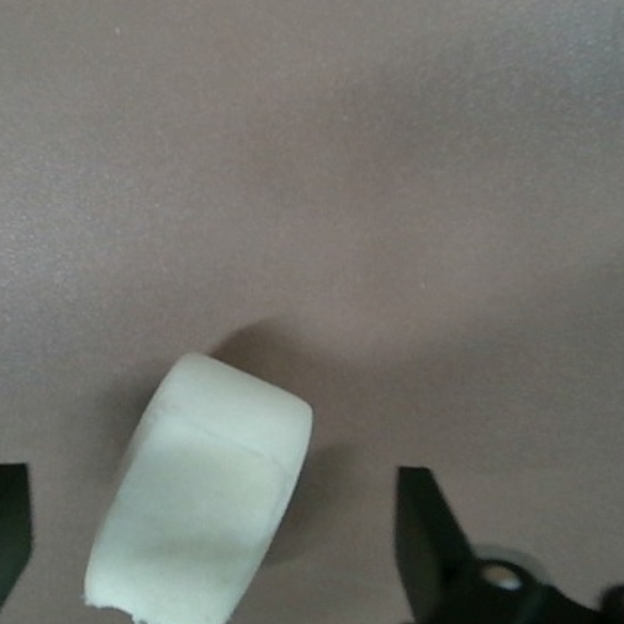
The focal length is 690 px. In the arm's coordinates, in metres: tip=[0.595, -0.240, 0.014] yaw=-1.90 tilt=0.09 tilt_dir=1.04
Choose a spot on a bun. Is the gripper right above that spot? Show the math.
Bun: pixel (205, 517)
Where the gripper would land: (211, 513)
Error right in the picture ~ 0.002 m
Error up in the picture ~ 0.007 m
Picture right, in the arm's axes = (cos(yaw), sin(yaw)) = (cos(-1.90), sin(-1.90)) = (-0.323, -0.946)
Picture up, in the arm's axes = (-sin(yaw), cos(yaw)) = (0.946, -0.323)
Move = error right * picture right + error up * picture up = 0.002 * (-0.323, -0.946) + 0.007 * (0.946, -0.323) = (0.006, -0.004) m
Goal = tip + move = (0.595, -0.240) + (0.006, -0.004) = (0.601, -0.244) m
Distance to move = sqrt(0.006**2 + (-0.004)**2) = 0.007 m
Lined up (within 0.02 m)? 0.007 < 0.02, so yes
